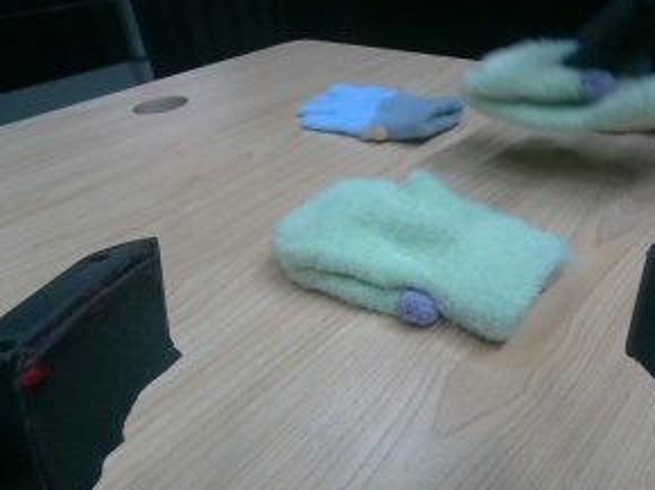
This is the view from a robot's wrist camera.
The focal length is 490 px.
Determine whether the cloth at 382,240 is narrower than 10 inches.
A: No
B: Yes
B

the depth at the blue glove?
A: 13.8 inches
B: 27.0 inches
A

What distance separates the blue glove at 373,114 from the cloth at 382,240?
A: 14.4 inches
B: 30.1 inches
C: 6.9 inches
C

